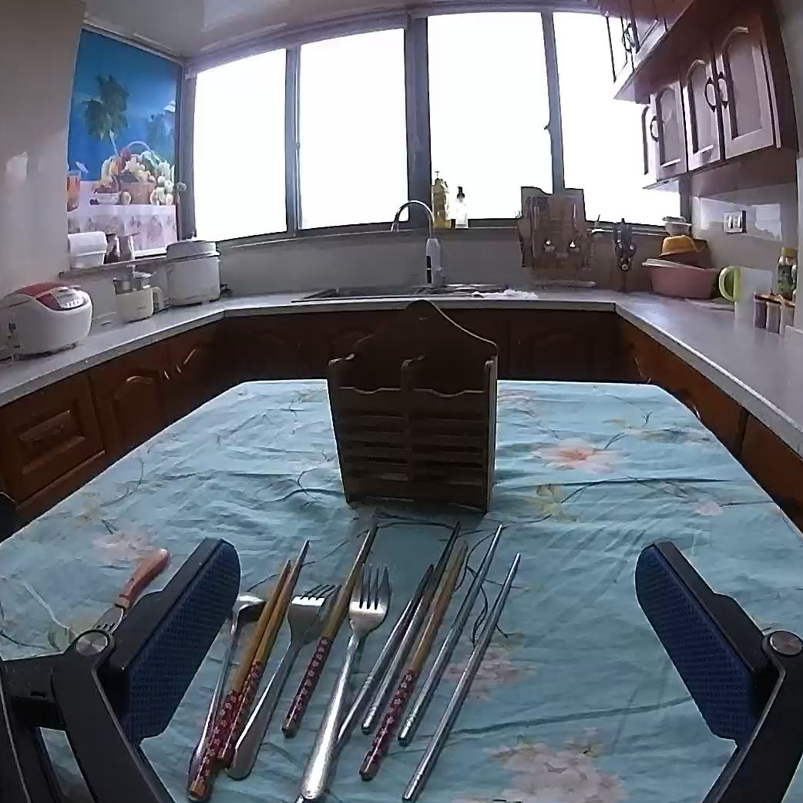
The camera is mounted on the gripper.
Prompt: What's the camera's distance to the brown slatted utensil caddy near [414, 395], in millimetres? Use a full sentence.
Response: The estimated depth of the brown slatted utensil caddy near [414, 395] from the camera is 382 mm.

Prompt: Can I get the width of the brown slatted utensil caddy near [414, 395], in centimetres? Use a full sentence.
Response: Side to side, the width of the brown slatted utensil caddy near [414, 395] is about 13.9 cm.

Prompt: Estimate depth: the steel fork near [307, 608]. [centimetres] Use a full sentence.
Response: From where the picture was taken, the steel fork near [307, 608] is about 28.6 cm away.

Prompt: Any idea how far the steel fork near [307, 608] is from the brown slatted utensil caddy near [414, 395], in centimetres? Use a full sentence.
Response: From the steel fork near [307, 608] to the brown slatted utensil caddy near [414, 395] it is 18.4 cm.

